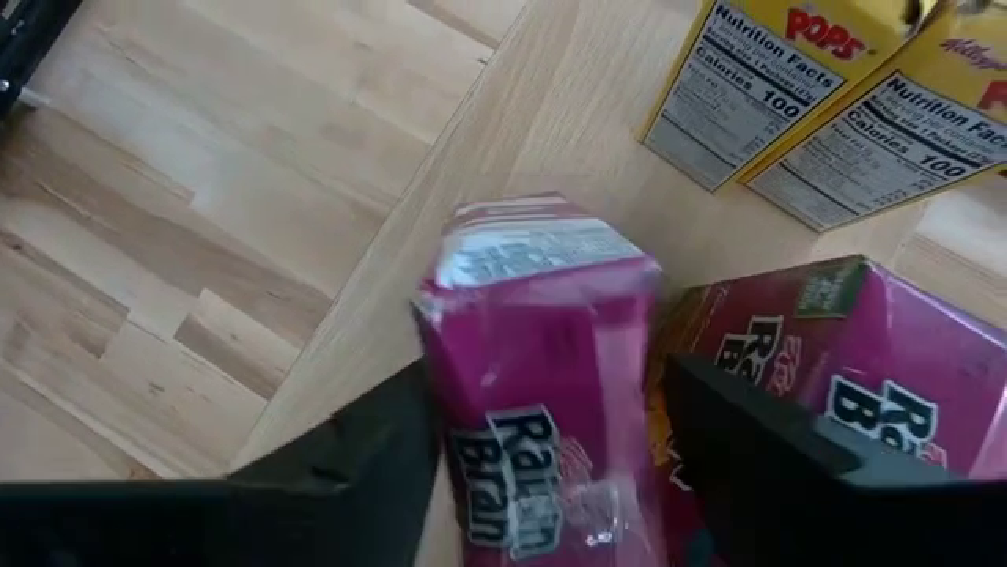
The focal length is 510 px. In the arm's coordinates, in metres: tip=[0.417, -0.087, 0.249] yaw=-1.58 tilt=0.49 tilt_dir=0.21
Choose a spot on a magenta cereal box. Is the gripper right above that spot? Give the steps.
Magenta cereal box: at (537, 289)
Going straight down, the gripper lands at: (561, 371)
Offset right in the picture ≈ -0.003 m
Offset up in the picture ≈ 0.014 m
Picture right, in the arm's axes = (cos(yaw), sin(yaw)) = (cos(-1.58), sin(-1.58)) = (-0.009, -1.000)
Picture up, in the arm's axes = (-sin(yaw), cos(yaw)) = (1.000, -0.009)
Move = offset right · picture right + offset up · picture up = -0.003 · (-0.009, -1.000) + 0.014 · (1.000, -0.009) = (0.014, 0.003) m
New position = tip + move = (0.417, -0.087) + (0.014, 0.003) = (0.431, -0.084) m
Length of the move = √(0.014² + 0.003²) = 0.014 m
Lined up (within 0.02 m)? 0.014 < 0.02, so yes
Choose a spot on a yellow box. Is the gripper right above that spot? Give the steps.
Yellow box: at (907, 139)
Going straight down, the gripper lands at: (561, 371)
Offset right in the picture ≈ 0.090 m
Offset up in the picture ≈ 0.059 m
Picture right, in the arm's axes = (cos(yaw), sin(yaw)) = (cos(-1.58), sin(-1.58)) = (-0.009, -1.000)
Picture up, in the arm's axes = (-sin(yaw), cos(yaw)) = (1.000, -0.009)
Move = offset right · picture right + offset up · picture up = 0.090 · (-0.009, -1.000) + 0.059 · (1.000, -0.009) = (0.058, -0.091) m
New position = tip + move = (0.417, -0.087) + (0.058, -0.091) = (0.475, -0.178) m
Length of the move = √(0.058² + (-0.091)²) = 0.108 m
Lined up (within 0.02 m)? 0.108 ≥ 0.02, so no
